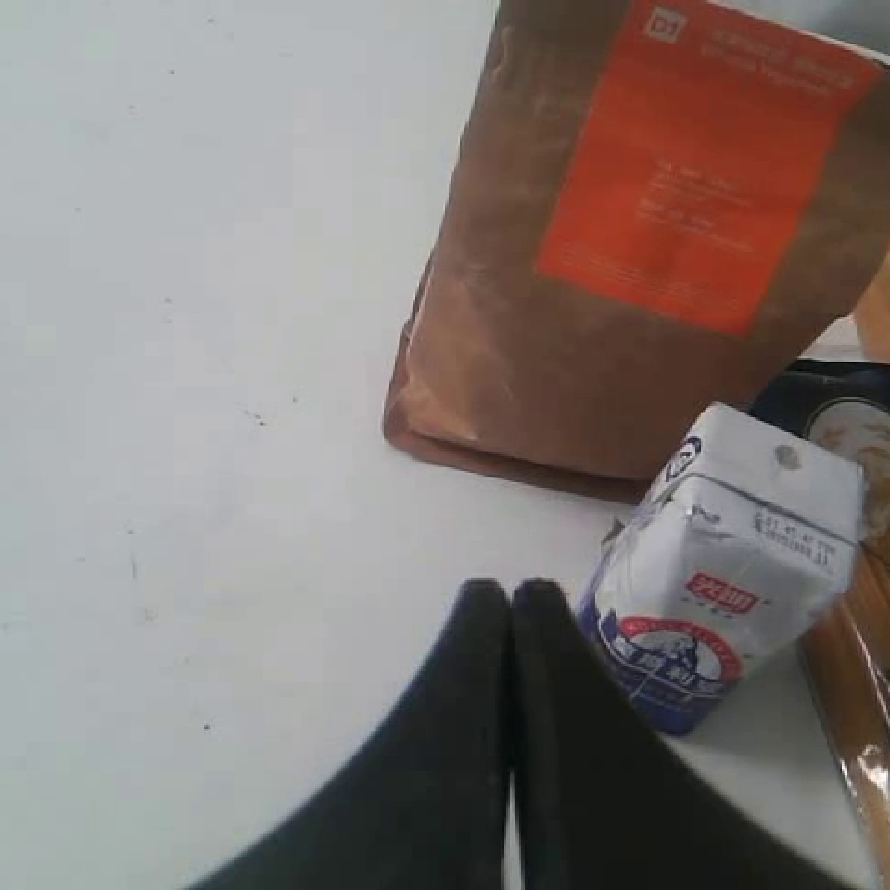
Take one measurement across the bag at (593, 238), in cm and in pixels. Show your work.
Physical size ≈ 12.0 cm
Edges: (451, 197), (846, 313)
Size in pixels = √((846 - 451)² + (313 - 197)²) = 412 px
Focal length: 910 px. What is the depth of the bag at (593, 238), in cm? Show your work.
Depth = focal length · physical size / size in pixels = 910 · 12.0 / 412 = 26.5 cm
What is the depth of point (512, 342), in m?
0.279
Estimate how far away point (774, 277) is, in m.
0.262
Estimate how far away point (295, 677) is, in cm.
26.5
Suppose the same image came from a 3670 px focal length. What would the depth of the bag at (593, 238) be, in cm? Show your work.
Depth = focal length · physical size / size in pixels = 3670 · 12.0 / 412 = 106.9 cm
